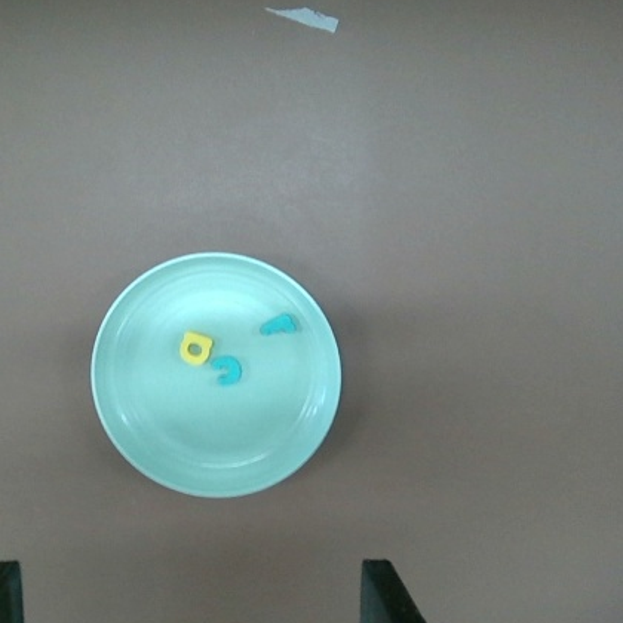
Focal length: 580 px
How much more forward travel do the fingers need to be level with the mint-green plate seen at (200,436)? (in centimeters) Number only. 31.7
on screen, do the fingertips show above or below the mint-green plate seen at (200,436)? Below
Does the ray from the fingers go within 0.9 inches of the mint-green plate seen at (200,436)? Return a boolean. False
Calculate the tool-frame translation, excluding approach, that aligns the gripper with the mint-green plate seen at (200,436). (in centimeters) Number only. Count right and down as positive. [-1.5, 3.4]
